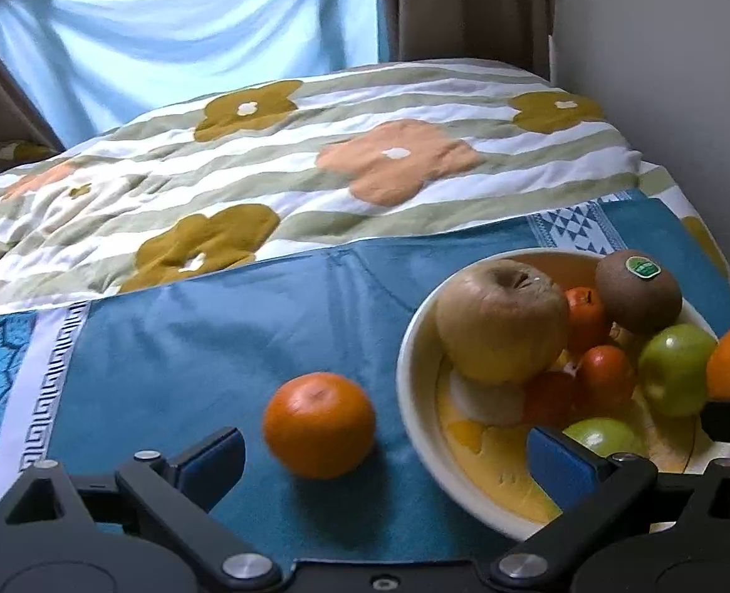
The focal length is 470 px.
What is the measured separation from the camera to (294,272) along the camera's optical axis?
371 millimetres

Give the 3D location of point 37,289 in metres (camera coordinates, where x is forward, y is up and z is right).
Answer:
(0.759, 0.025, -0.649)

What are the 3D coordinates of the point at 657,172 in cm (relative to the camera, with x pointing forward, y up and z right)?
(70.0, 23.3, 52.0)

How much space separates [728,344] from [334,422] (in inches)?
7.74

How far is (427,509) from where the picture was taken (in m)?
0.224

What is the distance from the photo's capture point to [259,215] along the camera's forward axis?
2.526 feet

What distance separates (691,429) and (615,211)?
0.223 m

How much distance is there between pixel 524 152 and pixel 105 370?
0.797 meters

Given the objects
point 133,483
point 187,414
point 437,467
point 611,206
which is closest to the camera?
point 133,483

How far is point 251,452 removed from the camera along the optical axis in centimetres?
26.4

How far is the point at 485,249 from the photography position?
37.0 centimetres

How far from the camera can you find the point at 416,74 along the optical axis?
3.644 ft

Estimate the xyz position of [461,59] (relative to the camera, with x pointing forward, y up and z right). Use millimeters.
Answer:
(1249, 714, 279)

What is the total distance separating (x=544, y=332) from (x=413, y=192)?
1.949ft

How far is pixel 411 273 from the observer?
1.173ft

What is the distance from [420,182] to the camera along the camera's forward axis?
31.61 inches

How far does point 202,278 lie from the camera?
383mm

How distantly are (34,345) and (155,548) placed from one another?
1.320 ft

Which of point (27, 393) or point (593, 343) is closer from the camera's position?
point (593, 343)

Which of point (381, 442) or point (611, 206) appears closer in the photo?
point (381, 442)

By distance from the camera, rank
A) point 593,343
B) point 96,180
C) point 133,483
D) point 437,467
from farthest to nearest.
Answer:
point 96,180 → point 593,343 → point 437,467 → point 133,483

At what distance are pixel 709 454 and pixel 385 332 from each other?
0.734ft
